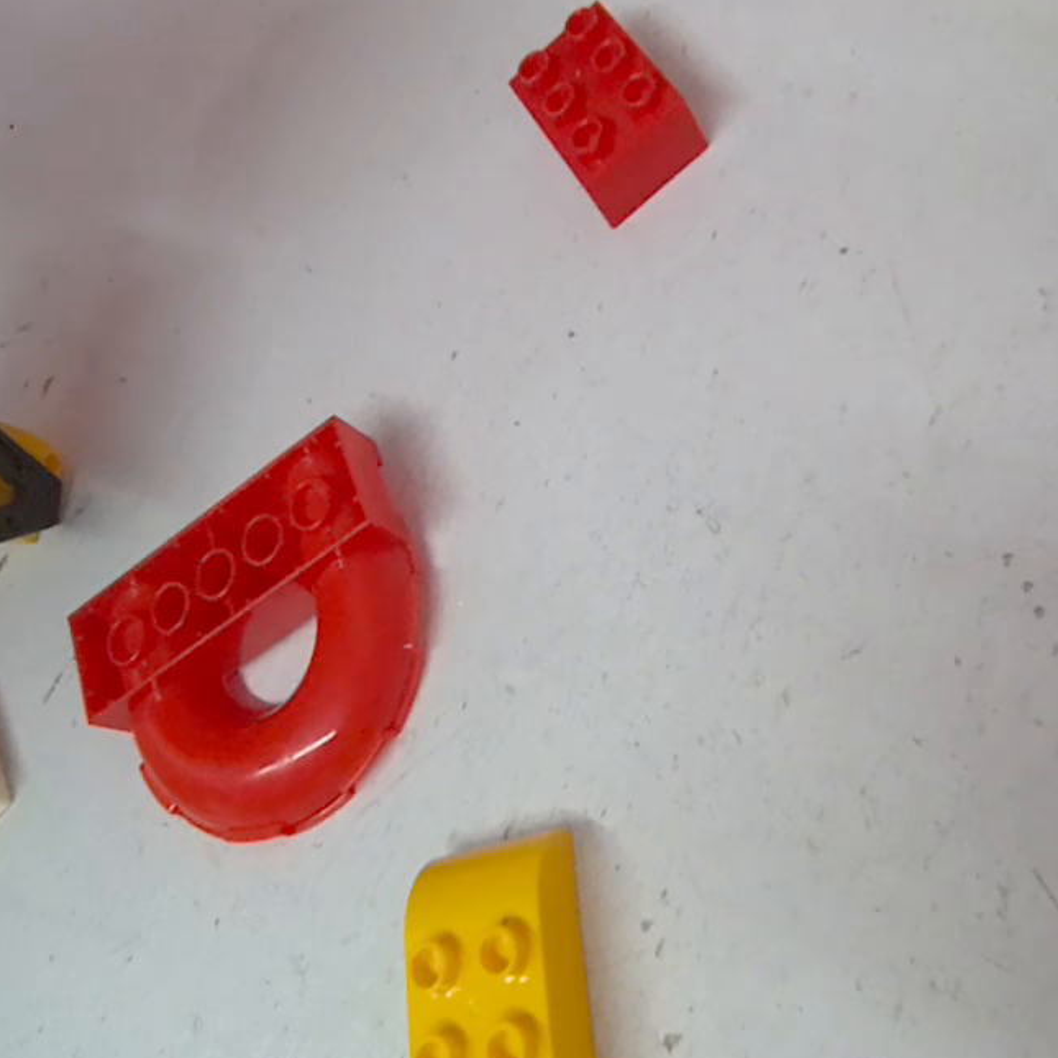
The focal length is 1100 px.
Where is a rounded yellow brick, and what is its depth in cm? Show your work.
Location: (504, 986)
Opposite edges: (408, 1031), (589, 1011)
Apparent size = √((589 - 408)² + (1031 - 1011)²) = 182 px
Actual size ≈ 3.6 cm
Depth = focal length · actual size / apparent size = 1100 · 3.6 / 182 = 21.8 cm
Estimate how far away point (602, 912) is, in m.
0.232
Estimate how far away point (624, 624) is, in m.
0.255
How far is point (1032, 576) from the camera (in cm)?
21.5
